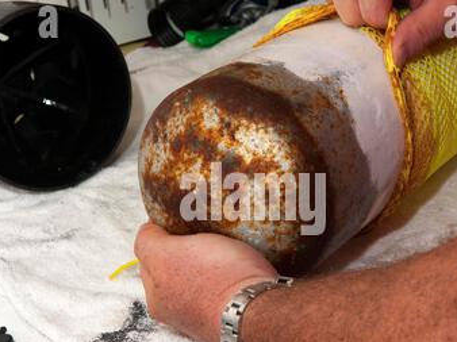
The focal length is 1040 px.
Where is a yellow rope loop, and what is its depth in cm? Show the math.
Pixel: (392, 72)
Opposite edges: (319, 7), (409, 188)
Apparent size = √((409 − 319)² + (188 − 7)²) = 202 px
Real size ≈ 17.0 cm
Distance from the camera = focal length × real size ÷ apparent size = 1040 × 17.0 ÷ 202 = 87.5 cm
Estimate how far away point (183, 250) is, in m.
0.751
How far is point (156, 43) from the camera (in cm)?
120.1
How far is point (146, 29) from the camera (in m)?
1.186
